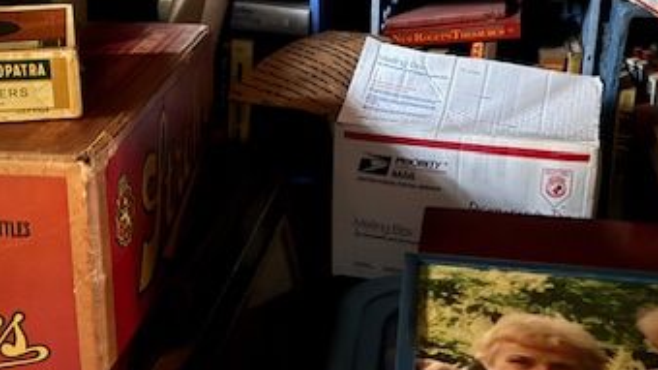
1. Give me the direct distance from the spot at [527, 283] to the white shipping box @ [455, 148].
Around 383 mm
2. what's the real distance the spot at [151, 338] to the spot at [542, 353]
Around 293 mm
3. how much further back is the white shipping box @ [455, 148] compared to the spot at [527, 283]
Around 373 mm
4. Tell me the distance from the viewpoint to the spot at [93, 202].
Around 774 mm
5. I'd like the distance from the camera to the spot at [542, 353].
Around 734 mm
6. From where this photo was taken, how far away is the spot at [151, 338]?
Around 881 mm
